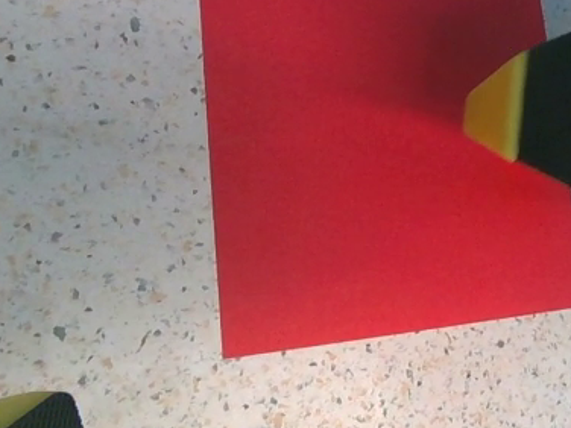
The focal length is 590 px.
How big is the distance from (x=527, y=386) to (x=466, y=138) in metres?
0.116

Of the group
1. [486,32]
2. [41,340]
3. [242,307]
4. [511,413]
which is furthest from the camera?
[486,32]

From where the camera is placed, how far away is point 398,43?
0.259m

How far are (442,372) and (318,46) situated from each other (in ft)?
0.470

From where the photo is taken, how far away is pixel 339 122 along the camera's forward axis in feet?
0.783

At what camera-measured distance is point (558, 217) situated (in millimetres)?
283

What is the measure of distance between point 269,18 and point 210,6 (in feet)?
0.078

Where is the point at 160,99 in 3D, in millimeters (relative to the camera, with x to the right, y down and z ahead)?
(-43, -40, 210)

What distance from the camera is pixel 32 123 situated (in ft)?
0.630

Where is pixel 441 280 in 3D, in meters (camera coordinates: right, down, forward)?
(0.066, 0.028, 0.246)

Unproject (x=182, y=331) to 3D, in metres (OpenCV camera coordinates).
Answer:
(-0.033, 0.039, 0.199)

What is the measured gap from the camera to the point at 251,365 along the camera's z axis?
0.678ft

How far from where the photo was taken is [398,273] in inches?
9.36

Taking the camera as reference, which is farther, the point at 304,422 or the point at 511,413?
the point at 511,413

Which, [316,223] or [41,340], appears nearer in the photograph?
[41,340]

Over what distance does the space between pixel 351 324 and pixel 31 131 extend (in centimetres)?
12.8

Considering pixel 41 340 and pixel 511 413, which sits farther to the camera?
pixel 511 413

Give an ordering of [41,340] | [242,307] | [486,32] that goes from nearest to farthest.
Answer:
[41,340], [242,307], [486,32]

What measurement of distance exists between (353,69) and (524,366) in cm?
15.3

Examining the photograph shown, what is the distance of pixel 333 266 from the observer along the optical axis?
0.226 metres

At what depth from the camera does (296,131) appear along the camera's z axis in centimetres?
23.0

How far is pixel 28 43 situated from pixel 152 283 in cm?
8.6

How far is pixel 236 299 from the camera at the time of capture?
0.684ft
